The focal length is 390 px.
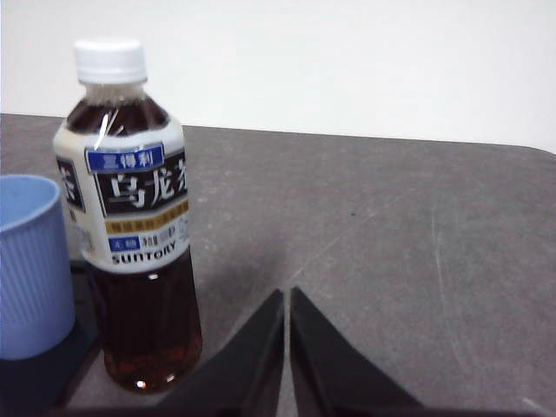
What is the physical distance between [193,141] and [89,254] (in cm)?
47.5

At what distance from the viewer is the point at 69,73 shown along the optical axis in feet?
2.26

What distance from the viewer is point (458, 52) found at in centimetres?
64.6

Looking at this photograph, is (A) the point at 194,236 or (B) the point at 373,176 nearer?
(A) the point at 194,236

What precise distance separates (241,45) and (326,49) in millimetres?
142

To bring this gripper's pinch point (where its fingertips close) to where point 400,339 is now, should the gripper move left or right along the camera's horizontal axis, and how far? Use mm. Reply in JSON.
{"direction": "right", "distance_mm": 89}

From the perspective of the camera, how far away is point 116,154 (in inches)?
6.96

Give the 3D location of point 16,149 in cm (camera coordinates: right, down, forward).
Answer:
(-39.9, -8.6, 58.6)

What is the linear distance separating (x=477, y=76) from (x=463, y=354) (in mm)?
528

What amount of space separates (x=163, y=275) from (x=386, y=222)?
1.004ft

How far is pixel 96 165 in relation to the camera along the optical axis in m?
0.18

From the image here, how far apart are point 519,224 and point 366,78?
0.34 metres

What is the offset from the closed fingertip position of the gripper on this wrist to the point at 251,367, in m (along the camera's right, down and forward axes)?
(-0.008, 0.002, -0.046)

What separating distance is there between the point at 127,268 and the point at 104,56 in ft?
0.34

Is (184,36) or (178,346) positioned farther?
(184,36)

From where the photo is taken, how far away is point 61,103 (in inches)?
28.23

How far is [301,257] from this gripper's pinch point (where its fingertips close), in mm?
271

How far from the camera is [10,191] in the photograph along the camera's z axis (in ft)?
0.90

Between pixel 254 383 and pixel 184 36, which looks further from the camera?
pixel 184 36

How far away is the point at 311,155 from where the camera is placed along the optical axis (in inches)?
24.73

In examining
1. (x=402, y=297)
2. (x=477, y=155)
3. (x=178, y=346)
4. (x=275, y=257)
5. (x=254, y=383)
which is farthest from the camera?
(x=477, y=155)

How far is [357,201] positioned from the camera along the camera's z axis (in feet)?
1.64

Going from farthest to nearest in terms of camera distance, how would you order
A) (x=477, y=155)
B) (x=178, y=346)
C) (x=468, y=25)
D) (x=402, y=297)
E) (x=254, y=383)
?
(x=477, y=155) > (x=468, y=25) > (x=402, y=297) > (x=178, y=346) > (x=254, y=383)

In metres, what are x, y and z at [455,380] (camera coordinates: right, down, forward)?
(0.120, 0.122, 0.276)

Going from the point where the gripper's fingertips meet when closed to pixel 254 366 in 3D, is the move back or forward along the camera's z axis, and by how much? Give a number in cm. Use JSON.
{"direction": "back", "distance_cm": 4.5}

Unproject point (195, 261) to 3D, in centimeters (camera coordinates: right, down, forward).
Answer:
(-8.7, 5.2, 37.9)

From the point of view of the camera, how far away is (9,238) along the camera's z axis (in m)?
0.22
